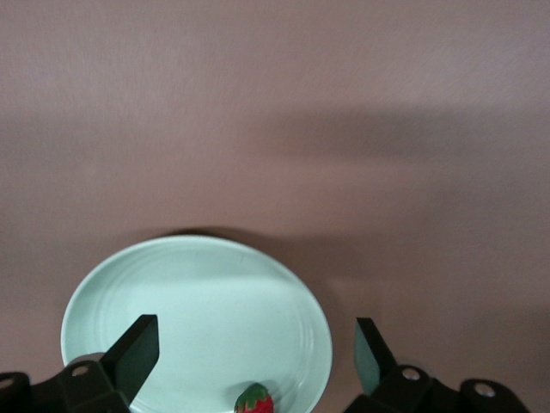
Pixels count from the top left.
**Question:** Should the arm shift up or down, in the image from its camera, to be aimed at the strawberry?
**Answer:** Down

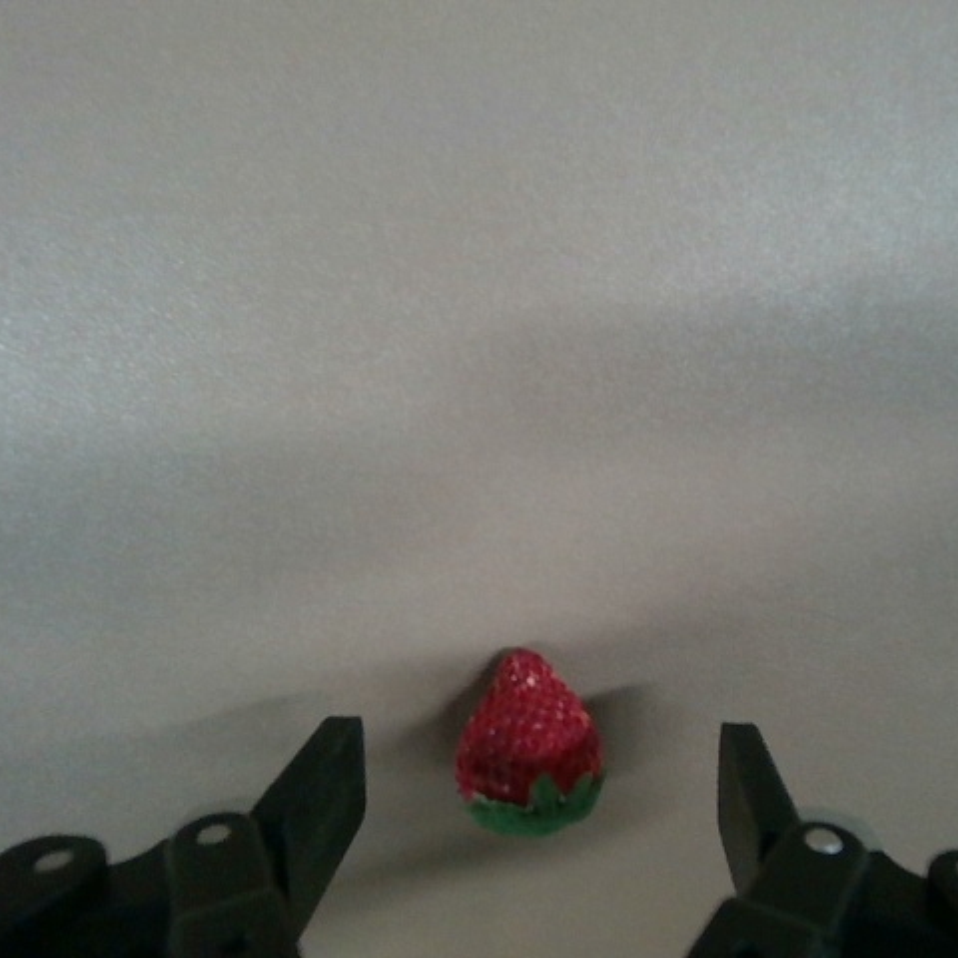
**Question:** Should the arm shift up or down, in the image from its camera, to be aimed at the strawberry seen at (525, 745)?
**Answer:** Up

